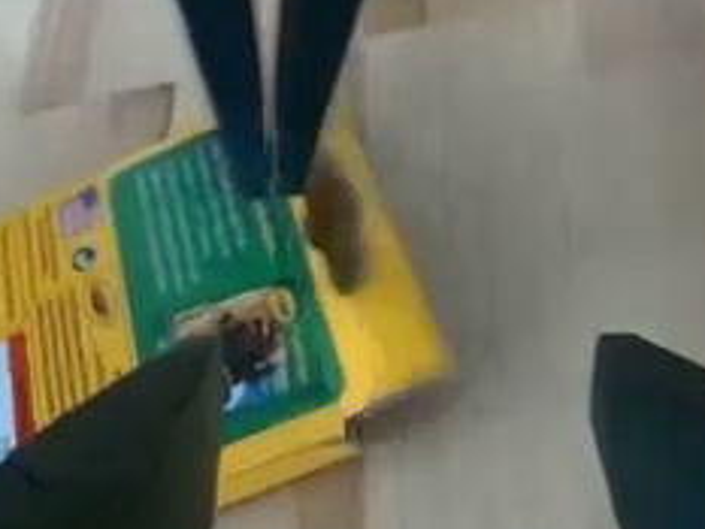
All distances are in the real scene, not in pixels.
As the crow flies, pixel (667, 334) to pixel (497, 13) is 8 cm.
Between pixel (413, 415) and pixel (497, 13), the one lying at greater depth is pixel (497, 13).
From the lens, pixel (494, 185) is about 17 cm away.
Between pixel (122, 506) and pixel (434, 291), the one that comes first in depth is pixel (122, 506).
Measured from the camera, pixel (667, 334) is 15 cm away.
